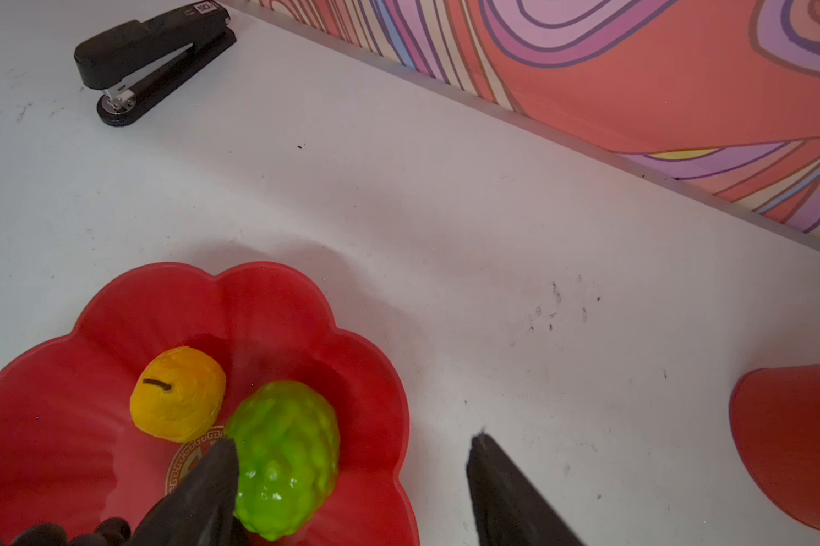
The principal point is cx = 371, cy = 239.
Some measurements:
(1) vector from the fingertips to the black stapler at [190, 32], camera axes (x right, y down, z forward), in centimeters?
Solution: (-15.4, -23.9, 25.4)
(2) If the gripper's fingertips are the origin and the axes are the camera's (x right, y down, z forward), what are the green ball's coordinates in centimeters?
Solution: (-3.8, 4.0, 10.4)
